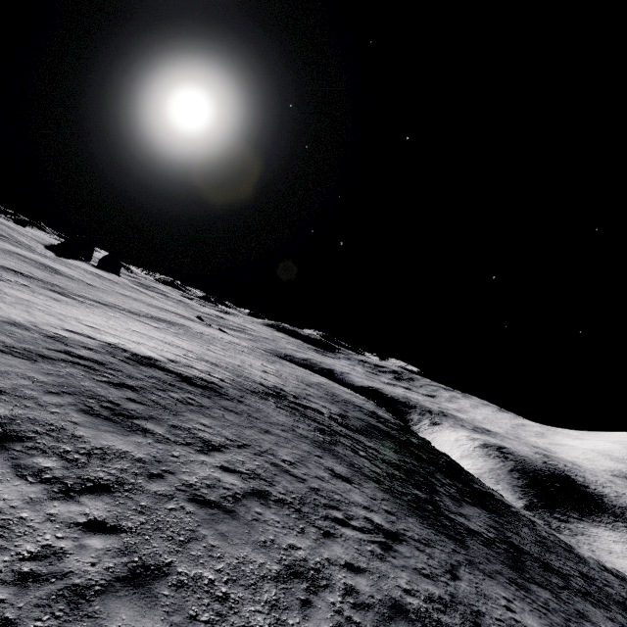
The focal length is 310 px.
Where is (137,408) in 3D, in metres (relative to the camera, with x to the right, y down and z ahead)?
(-5.72, 3.08, 10.20)

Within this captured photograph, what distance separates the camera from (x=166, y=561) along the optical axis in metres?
5.25

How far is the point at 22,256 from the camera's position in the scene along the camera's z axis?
36219mm

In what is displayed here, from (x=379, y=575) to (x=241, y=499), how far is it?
4035mm

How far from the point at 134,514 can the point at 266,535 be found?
9.72 ft

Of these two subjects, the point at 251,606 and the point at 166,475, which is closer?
the point at 251,606

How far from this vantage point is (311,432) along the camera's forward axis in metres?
16.9

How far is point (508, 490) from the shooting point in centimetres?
6775

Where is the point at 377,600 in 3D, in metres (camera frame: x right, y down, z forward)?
(1.45, 6.47, 7.08)

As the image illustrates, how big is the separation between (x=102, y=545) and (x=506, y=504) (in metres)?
32.9

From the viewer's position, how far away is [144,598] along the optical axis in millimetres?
4520

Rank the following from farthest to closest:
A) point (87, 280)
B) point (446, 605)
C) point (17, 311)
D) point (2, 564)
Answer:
point (87, 280)
point (17, 311)
point (446, 605)
point (2, 564)

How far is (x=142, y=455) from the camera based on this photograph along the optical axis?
7852mm

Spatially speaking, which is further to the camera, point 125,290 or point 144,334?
point 125,290

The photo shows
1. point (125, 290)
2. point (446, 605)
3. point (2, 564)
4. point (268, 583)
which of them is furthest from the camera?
point (125, 290)

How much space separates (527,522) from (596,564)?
650 centimetres

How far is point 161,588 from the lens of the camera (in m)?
4.78

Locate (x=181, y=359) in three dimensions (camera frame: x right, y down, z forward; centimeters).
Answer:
(-797, 275, 1895)

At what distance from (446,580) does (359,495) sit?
145 inches

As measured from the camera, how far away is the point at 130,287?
64.4 m

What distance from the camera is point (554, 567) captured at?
1816cm

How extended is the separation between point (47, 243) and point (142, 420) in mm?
85406

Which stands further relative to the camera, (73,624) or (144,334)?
(144,334)
